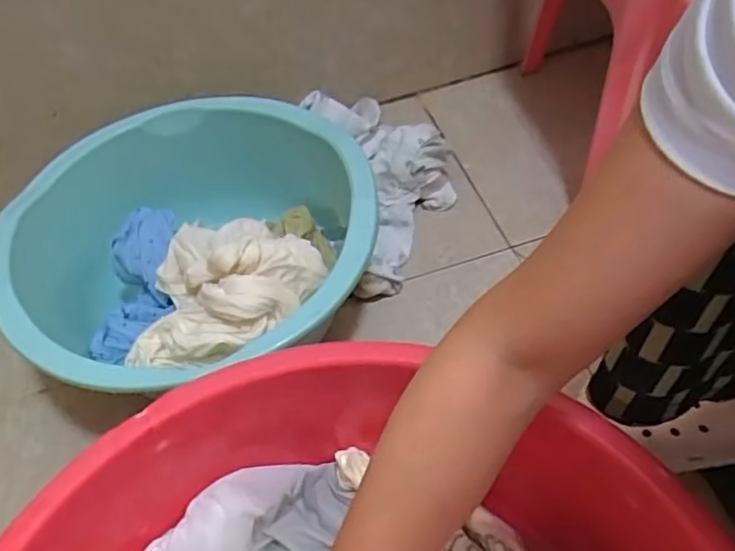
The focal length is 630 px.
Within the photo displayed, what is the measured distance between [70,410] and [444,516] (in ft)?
1.598

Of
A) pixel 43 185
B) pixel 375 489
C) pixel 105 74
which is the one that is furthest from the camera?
pixel 105 74

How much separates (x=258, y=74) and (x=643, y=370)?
648 mm

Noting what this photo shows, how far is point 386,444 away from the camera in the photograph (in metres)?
0.341

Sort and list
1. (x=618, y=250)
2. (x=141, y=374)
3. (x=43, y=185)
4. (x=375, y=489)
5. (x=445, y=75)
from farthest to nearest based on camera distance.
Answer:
(x=445, y=75) → (x=43, y=185) → (x=141, y=374) → (x=375, y=489) → (x=618, y=250)

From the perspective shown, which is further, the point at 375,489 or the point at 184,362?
the point at 184,362

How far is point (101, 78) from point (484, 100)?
53.3 cm

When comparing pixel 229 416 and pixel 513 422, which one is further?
pixel 229 416

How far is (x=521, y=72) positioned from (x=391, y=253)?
0.408m

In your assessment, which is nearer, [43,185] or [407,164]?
[43,185]

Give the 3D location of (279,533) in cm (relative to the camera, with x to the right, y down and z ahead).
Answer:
(-7.2, 21.1, 51.4)

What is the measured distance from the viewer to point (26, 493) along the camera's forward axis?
0.621 metres

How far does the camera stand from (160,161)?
2.325 ft

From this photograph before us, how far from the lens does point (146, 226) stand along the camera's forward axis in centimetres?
65.2

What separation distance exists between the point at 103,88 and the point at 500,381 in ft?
2.237

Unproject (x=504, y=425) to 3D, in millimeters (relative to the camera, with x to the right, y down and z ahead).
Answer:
(74, 81, 343)

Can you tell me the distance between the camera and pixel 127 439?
1.407 feet

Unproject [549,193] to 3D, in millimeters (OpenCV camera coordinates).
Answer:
(233, -106, 812)

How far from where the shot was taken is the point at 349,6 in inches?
32.61

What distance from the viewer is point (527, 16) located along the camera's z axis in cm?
93.1

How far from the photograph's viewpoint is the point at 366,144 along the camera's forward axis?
83.4 cm

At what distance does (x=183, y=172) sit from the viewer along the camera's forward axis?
723 millimetres
